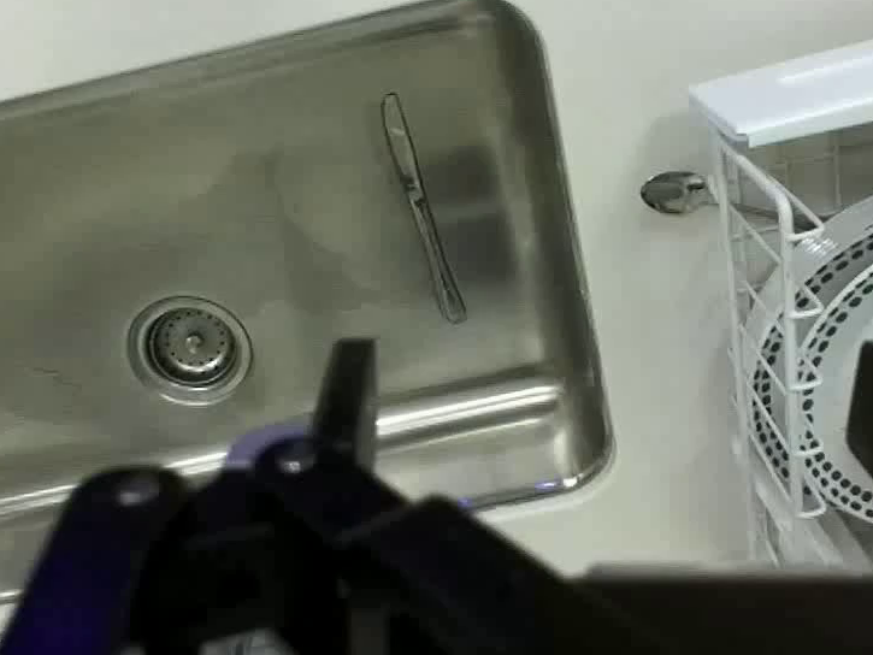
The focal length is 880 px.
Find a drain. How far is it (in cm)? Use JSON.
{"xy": [189, 344], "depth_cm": 84.0}
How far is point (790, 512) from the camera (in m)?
0.660
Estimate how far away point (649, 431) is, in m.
0.727
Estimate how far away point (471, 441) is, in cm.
82.5
